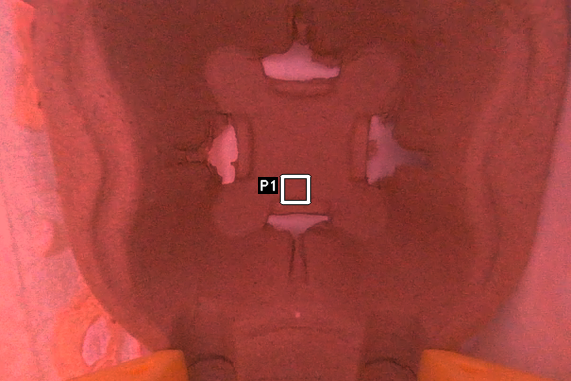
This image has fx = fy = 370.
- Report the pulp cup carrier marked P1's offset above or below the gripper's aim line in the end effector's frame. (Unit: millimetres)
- 32 mm up
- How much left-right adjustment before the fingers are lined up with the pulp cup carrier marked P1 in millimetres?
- 2 mm left
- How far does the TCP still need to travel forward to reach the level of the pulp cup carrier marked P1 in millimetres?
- 44 mm
